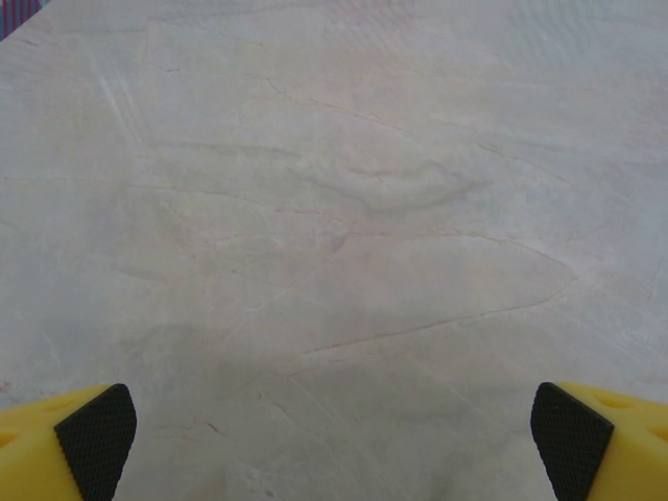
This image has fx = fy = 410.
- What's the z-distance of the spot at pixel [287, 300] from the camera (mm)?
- 165 mm
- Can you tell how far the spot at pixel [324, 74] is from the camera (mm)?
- 267 mm
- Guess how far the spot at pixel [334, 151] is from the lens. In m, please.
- 0.220 m
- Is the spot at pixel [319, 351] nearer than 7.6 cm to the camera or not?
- nope
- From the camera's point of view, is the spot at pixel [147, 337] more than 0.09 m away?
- yep
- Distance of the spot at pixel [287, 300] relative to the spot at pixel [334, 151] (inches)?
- 3.7 in
